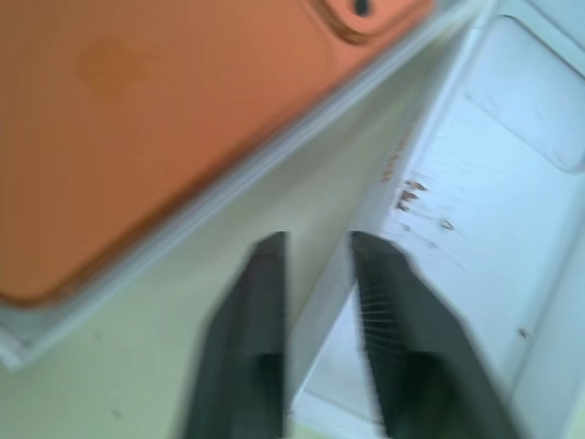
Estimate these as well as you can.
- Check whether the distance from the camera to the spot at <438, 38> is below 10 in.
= yep
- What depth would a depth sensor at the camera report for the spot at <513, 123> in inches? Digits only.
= 5.9
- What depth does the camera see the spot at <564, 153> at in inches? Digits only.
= 6.2
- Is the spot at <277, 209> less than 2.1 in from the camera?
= nope
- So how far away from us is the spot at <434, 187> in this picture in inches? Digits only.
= 5.6
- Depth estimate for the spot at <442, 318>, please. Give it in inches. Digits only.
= 2.6
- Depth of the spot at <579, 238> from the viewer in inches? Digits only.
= 6.2
